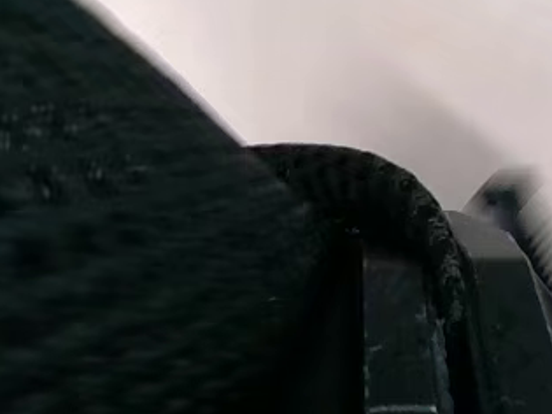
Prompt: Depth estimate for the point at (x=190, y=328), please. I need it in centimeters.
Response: Its depth is about 6.2 centimeters.

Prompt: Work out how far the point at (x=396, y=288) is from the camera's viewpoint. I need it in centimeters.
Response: 6.8 centimeters or so.

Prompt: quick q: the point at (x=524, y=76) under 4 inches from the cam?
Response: Nope

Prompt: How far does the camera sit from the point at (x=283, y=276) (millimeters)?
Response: Its depth is about 69 millimeters.

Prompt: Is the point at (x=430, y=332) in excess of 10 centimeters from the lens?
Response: Nope

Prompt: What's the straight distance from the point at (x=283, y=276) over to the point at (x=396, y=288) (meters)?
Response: Around 0.011 meters, point to point.

